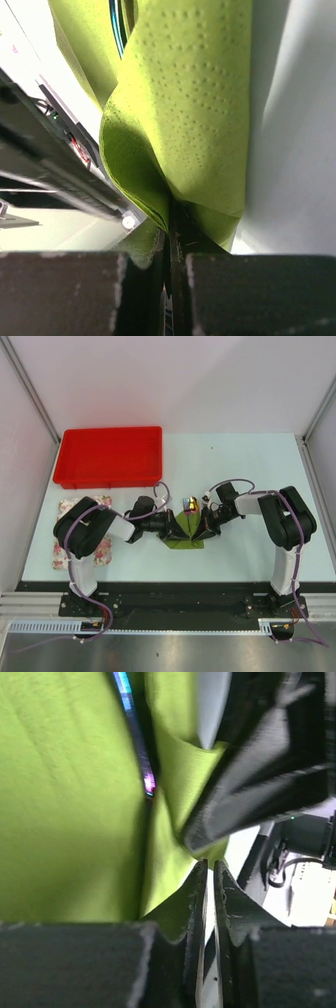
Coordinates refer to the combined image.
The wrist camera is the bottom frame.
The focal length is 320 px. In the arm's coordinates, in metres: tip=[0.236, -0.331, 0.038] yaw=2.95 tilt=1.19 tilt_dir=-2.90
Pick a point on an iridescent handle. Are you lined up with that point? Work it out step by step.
Iridescent handle: pixel (132, 723)
Where the gripper would land if lowered straight down: (163, 856)
Error right in the image ≈ -0.011 m
Error up in the image ≈ 0.065 m
Image right, in the arm's axes = (cos(yaw), sin(yaw)) = (cos(2.95), sin(2.95)) = (-0.982, 0.190)
Image up, in the arm's axes = (-sin(yaw), cos(yaw)) = (-0.190, -0.982)
Move = error right × image right + error up × image up = -0.011 × (-0.982, 0.190) + 0.065 × (-0.190, -0.982) = (-0.002, -0.066) m
Target = tip + move = (0.236, -0.331) + (-0.002, -0.066) = (0.234, -0.397) m
Length of the move = √((-0.002)² + (-0.066)²) = 0.066 m
Lined up (within 0.02 m)? 0.066 ≥ 0.02, so no
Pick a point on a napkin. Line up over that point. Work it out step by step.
Napkin: pixel (38, 778)
Where the gripper would land if lowered straight down: (163, 856)
Error right in the image ≈ -0.053 m
Error up in the image ≈ 0.056 m
Image right, in the arm's axes = (cos(yaw), sin(yaw)) = (cos(2.95), sin(2.95)) = (-0.982, 0.190)
Image up, in the arm's axes = (-sin(yaw), cos(yaw)) = (-0.190, -0.982)
Move = error right × image right + error up × image up = -0.053 × (-0.982, 0.190) + 0.056 × (-0.190, -0.982) = (0.041, -0.065) m
Target = tip + move = (0.236, -0.331) + (0.041, -0.065) = (0.277, -0.396) m
Length of the move = √(0.041² + (-0.065)²) = 0.077 m
Lined up before moving (within 0.02 m)? 0.077 ≥ 0.02, so no
